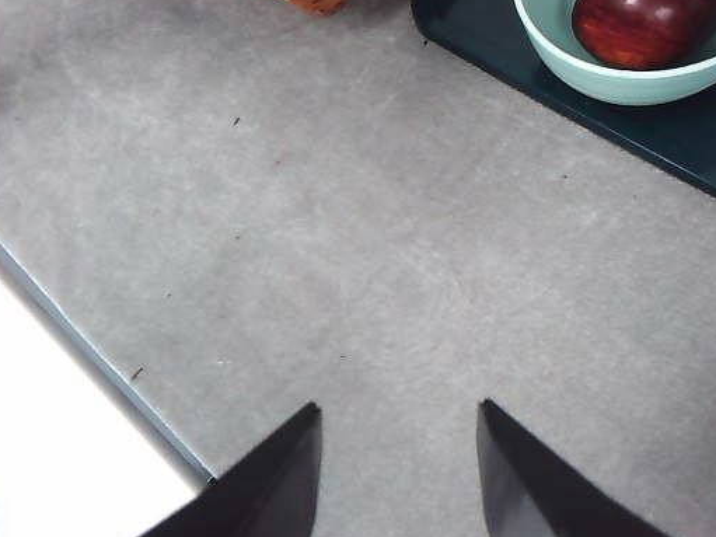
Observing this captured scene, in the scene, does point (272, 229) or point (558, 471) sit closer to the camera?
point (558, 471)

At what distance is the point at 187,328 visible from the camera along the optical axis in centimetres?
35.2

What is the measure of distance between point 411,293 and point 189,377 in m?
0.127

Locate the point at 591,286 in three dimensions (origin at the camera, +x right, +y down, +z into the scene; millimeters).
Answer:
(110, 9, 291)

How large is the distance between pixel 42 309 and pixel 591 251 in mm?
314

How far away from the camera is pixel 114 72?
435mm

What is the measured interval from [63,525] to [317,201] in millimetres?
212

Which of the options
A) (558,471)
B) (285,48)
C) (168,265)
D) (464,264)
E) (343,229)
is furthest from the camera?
(285,48)

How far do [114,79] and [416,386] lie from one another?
294 mm

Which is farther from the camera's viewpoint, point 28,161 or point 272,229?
point 28,161

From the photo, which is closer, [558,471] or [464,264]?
[558,471]

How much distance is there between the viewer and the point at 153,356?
35.3 cm

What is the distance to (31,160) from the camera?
43.1 centimetres

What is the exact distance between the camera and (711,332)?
10.59 inches

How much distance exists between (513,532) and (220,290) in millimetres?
279

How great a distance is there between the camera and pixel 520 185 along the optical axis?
319 mm

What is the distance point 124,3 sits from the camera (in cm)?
45.4

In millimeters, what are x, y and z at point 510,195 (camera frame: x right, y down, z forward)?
(78, -37, 319)

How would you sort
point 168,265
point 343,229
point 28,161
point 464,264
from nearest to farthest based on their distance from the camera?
point 464,264, point 343,229, point 168,265, point 28,161

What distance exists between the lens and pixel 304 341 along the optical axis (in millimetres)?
328

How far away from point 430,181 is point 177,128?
0.170 metres

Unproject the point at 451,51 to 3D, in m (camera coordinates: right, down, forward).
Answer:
(0.053, -0.124, 0.358)

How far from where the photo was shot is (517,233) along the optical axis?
31.1cm
